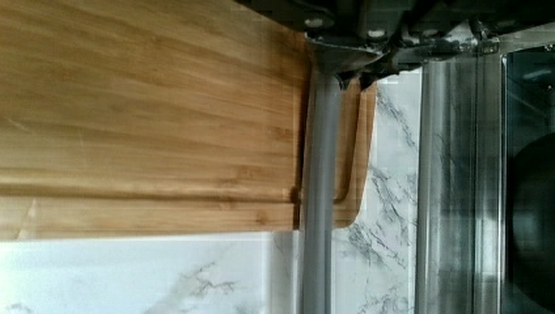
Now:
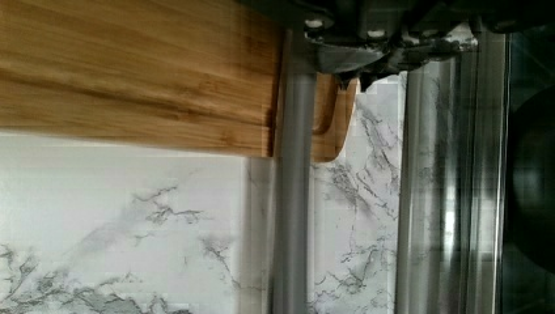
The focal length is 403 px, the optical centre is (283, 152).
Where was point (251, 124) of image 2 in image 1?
[281, 203]
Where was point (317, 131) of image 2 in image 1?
[337, 200]
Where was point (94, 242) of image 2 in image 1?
out of view
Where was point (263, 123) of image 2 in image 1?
[290, 200]
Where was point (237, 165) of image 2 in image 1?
[265, 237]
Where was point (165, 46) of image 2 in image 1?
[210, 147]
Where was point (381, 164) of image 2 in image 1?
[391, 217]
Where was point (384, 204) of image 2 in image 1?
[395, 255]
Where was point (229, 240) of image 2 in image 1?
[260, 305]
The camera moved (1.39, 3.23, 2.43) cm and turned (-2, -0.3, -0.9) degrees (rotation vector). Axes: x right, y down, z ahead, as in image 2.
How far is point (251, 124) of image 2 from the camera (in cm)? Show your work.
In image 1: (281, 203)
Lens distortion: small
Without the rotation = (281, 203) rotated by (2, 0.3, 0.9) degrees = (282, 189)
Parallax in y = 189 - 124 = 65 px
Pixels from centre = 189 - 152 = 37 px
Depth = (focal length * move down - pixels from centre * move ahead) / parallax = (403 * 3.23 - 37 * 2.43) / 65 = (1301.69 - 89.91) / 65 = 1211.78 / 65 = 18.6 cm
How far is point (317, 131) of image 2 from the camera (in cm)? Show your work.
In image 1: (337, 200)
Lens distortion: small
Without the rotation = (337, 200) rotated by (2, 0.3, 0.9) degrees = (338, 187)
Parallax in y = 187 - 131 = 56 px
Pixels from centre = 187 - 152 = 35 px
Depth = (focal length * move down - pixels from centre * move ahead) / parallax = (403 * 3.23 - 35 * 2.43) / 56 = (1301.69 - 85.05) / 56 = 1216.64 / 56 = 21.7 cm
